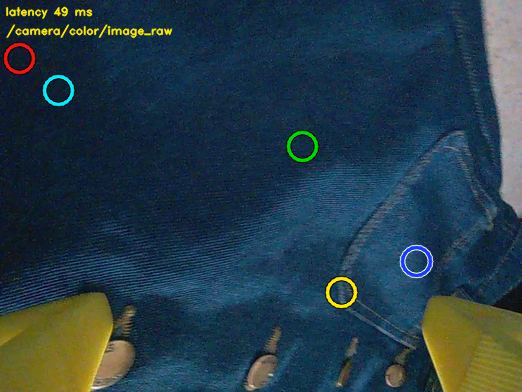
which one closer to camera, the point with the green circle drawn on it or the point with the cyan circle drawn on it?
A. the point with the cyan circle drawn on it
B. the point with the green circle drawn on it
A
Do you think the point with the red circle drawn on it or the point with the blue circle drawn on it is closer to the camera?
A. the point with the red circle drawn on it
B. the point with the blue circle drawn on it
A
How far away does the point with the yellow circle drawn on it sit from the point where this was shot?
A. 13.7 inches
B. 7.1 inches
B
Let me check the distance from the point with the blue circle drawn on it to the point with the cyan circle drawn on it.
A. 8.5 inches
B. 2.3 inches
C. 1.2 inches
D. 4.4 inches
A
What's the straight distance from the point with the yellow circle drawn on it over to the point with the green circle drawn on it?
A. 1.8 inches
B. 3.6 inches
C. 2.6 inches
B
